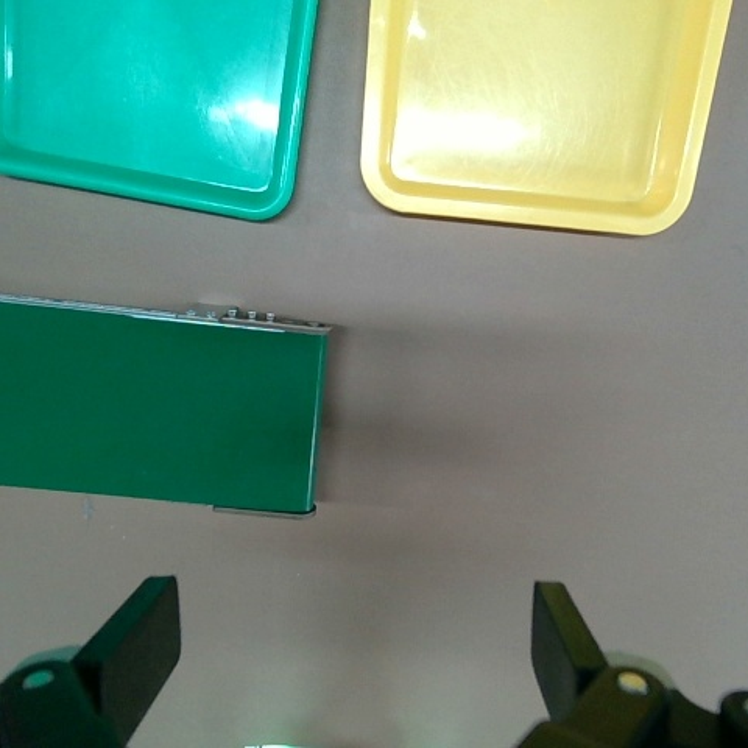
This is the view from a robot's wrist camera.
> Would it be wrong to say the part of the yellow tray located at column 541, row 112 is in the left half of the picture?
yes
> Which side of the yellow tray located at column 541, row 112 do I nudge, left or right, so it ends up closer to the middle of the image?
right
